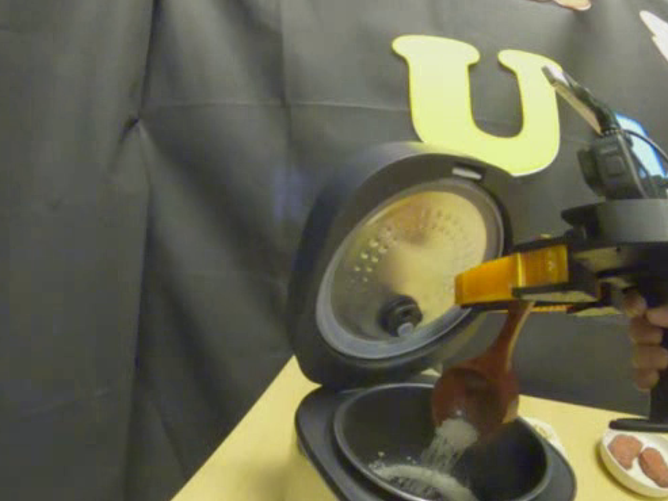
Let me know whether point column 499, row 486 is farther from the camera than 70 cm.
No

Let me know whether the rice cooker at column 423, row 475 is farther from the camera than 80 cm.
No

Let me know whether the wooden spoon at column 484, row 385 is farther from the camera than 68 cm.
No

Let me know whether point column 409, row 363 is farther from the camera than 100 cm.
No

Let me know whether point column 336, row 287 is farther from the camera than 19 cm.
Yes

